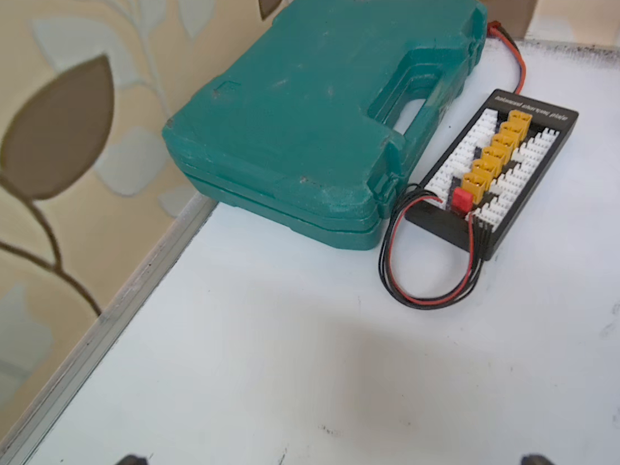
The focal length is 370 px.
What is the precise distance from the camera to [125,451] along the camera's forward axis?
0.741 feet

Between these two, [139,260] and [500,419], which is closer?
[500,419]

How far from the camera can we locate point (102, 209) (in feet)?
1.03

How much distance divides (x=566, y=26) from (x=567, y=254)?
0.26 m

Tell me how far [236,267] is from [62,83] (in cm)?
16.3

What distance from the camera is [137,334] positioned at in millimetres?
272

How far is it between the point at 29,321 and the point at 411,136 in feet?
1.00

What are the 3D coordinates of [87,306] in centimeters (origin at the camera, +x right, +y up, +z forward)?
(-18.3, -5.9, 31.9)

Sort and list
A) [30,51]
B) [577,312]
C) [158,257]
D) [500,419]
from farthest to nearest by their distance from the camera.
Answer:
[158,257] → [30,51] → [577,312] → [500,419]

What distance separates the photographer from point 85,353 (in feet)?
0.97

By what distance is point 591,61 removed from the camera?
0.33m

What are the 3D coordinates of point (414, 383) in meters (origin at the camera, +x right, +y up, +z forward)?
(0.062, -0.084, 0.210)

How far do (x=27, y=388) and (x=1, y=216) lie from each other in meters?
0.13

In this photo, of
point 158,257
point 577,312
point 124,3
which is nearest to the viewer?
point 577,312

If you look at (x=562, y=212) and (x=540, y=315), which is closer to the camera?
(x=540, y=315)

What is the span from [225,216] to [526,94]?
0.28m

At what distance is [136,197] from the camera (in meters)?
0.34

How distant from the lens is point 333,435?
0.669 feet

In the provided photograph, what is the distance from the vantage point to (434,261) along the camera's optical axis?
25.2 centimetres

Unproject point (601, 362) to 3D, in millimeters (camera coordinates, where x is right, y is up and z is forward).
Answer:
(163, -68, 194)

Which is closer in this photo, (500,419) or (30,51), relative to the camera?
(500,419)

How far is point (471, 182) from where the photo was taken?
0.852ft

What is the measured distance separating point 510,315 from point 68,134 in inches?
12.63
